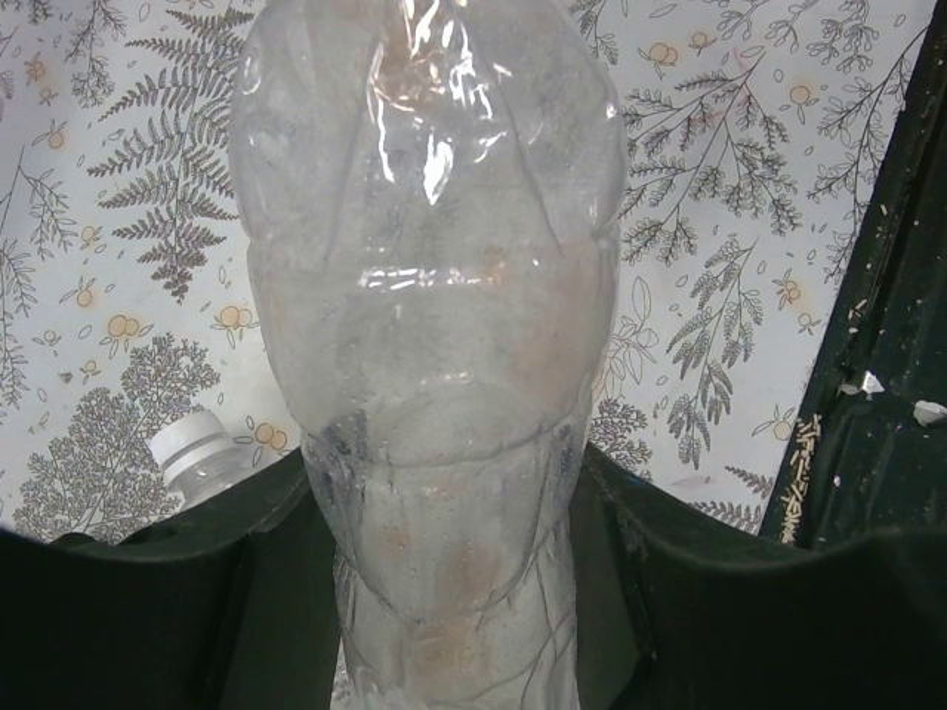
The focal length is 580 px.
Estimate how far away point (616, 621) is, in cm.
8.7
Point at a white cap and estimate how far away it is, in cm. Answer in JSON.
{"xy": [196, 437], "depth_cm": 23.9}
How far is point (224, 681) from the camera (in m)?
0.072
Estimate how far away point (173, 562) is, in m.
0.058
